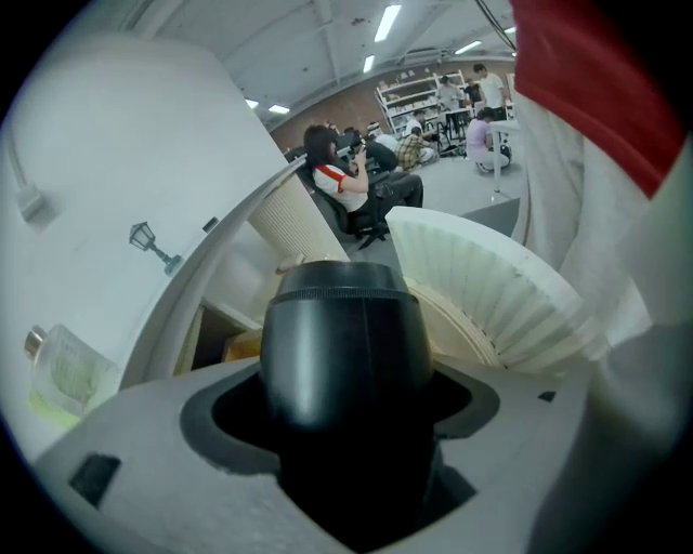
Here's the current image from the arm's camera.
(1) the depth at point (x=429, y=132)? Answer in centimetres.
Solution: It's about 245.2cm away.
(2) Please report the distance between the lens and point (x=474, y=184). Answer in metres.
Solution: About 1.540m.
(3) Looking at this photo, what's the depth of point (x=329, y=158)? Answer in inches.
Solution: I'd estimate 39.1in.
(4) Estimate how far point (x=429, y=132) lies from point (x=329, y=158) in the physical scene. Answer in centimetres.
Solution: approx 310.0cm
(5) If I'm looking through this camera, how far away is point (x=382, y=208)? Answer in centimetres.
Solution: 123.8cm, roughly.
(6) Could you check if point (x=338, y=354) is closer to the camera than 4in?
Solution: Yep.
